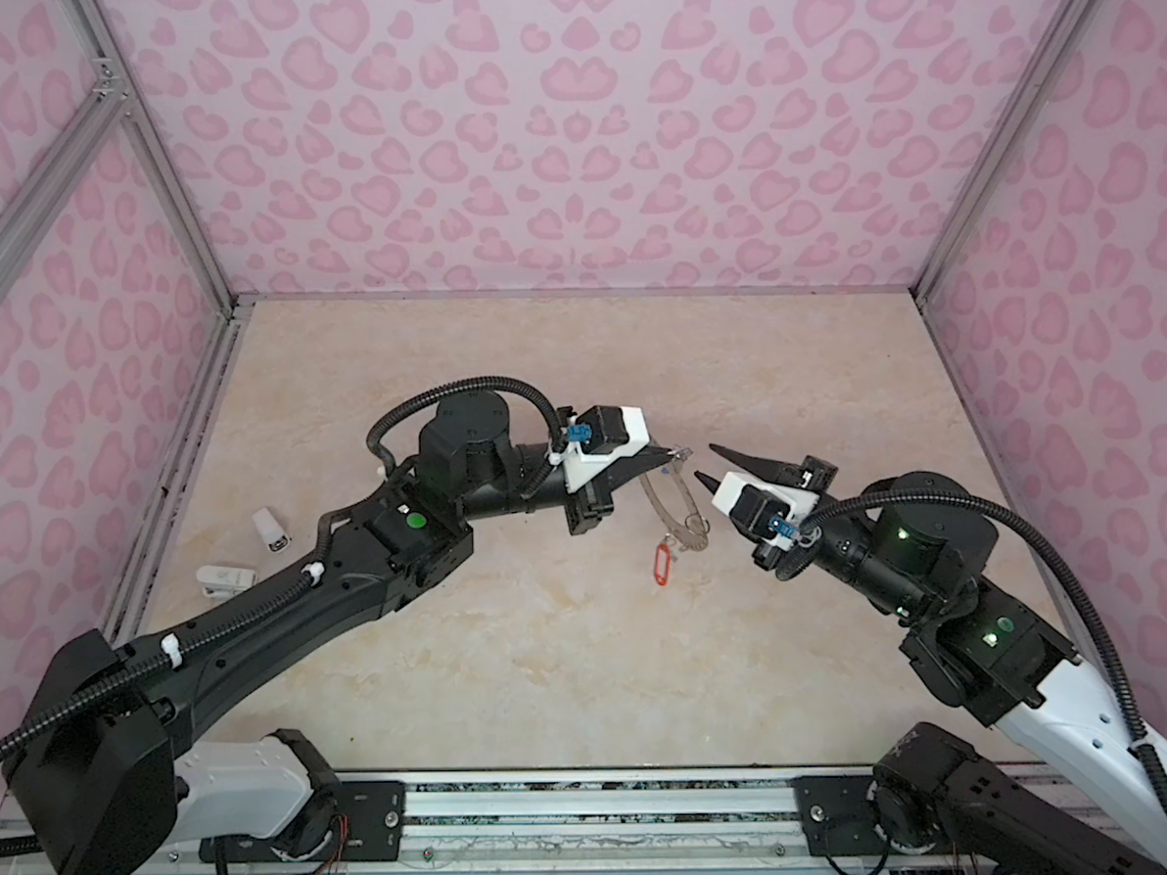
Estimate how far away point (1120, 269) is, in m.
0.87
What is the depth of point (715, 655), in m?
0.86
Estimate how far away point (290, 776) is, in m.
0.61
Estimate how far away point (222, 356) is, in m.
1.19
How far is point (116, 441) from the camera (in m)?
0.99
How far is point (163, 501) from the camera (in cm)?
104.0
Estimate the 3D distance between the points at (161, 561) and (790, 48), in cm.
106.2
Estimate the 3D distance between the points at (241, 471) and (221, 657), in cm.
62.2
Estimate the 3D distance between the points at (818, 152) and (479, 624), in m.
0.81
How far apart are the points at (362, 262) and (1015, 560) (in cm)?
103.3
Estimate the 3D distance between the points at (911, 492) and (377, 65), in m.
0.81
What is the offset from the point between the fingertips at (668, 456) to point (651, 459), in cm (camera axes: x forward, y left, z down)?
-2.1, 1.8, 0.0
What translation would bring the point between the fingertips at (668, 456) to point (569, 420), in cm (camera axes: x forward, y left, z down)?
-2.5, 9.1, -3.5
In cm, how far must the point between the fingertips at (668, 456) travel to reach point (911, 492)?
20.5
